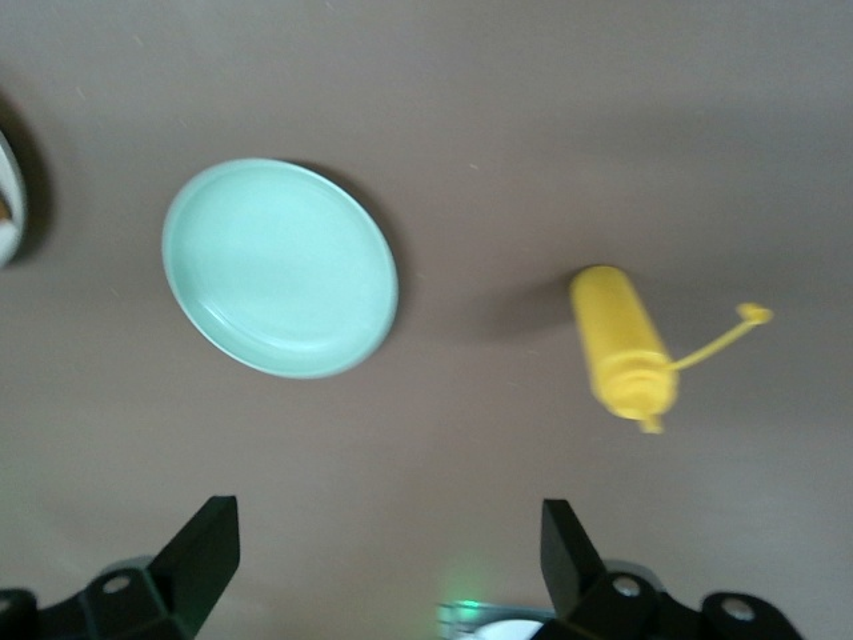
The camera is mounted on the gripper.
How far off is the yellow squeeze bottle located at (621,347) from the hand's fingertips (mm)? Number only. 210
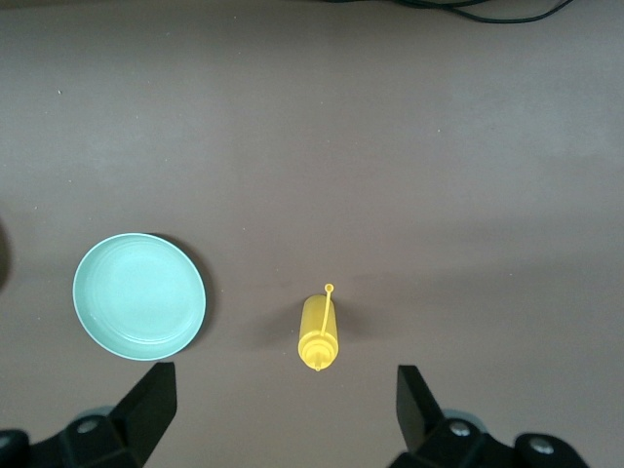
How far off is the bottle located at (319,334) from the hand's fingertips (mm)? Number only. 282
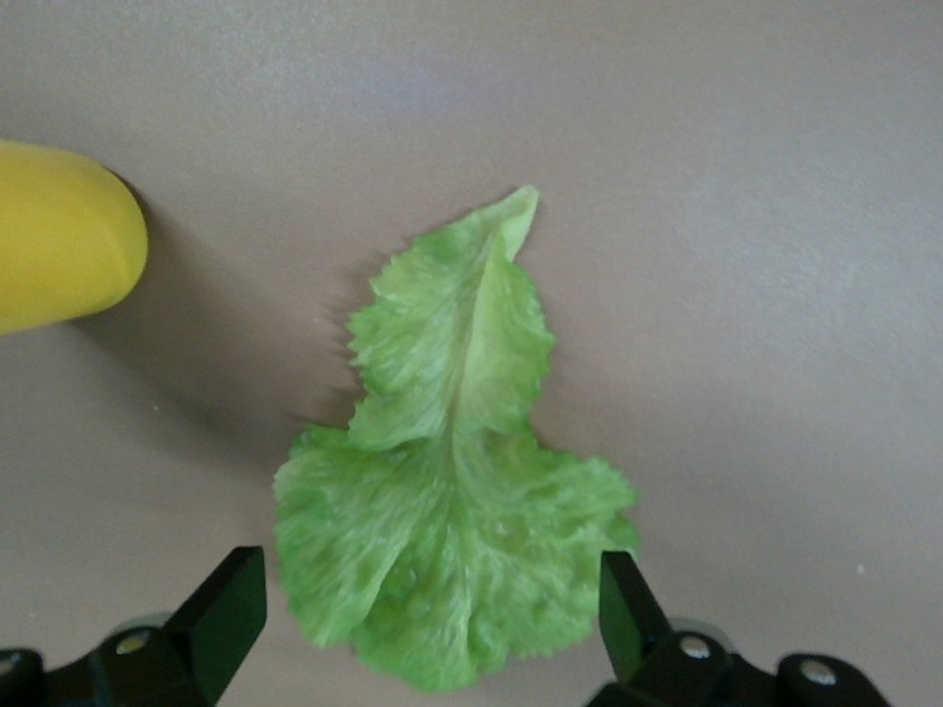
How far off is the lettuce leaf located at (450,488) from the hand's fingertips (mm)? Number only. 25
